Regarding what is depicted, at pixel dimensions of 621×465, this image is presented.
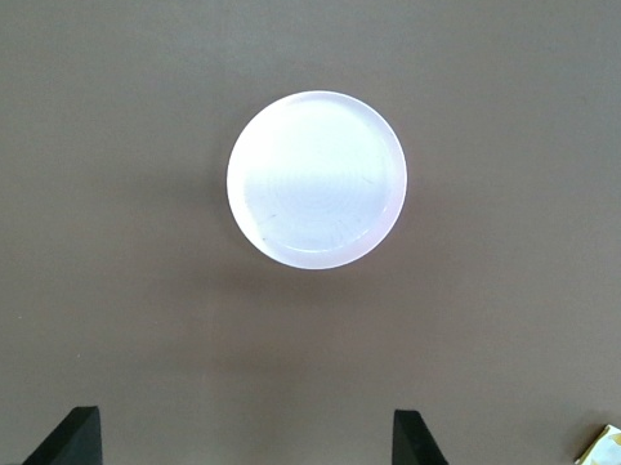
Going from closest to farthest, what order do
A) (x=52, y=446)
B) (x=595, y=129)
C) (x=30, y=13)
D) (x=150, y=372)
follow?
1. (x=52, y=446)
2. (x=30, y=13)
3. (x=595, y=129)
4. (x=150, y=372)

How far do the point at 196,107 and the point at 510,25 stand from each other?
32.1cm

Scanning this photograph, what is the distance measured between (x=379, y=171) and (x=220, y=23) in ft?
0.704

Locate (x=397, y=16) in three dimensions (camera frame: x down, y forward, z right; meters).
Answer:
(-0.210, 0.490, 0.084)

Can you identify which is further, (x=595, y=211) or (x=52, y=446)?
(x=595, y=211)

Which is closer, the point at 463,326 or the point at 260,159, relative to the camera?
the point at 260,159

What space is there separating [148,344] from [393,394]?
0.975 ft

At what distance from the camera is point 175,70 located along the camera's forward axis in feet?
1.598

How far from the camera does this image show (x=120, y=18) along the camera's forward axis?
0.471 m

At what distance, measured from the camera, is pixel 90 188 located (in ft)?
1.678

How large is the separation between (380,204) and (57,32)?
0.363m

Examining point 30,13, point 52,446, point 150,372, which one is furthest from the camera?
point 150,372

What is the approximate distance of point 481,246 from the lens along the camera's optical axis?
1.841 ft

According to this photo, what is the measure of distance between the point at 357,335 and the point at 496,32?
1.149 ft

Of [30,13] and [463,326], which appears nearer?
[30,13]

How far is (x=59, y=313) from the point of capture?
1.792 feet

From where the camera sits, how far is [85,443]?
135mm

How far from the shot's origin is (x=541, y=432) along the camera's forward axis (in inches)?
25.00

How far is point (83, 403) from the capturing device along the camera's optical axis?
0.579 meters

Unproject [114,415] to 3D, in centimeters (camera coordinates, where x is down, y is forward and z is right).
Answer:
(22.2, 58.6, -23.8)

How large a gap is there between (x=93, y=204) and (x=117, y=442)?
30.1 cm

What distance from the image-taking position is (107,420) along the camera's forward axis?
588mm

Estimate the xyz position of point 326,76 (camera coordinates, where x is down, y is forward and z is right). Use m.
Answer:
(-0.155, 0.500, 0.015)
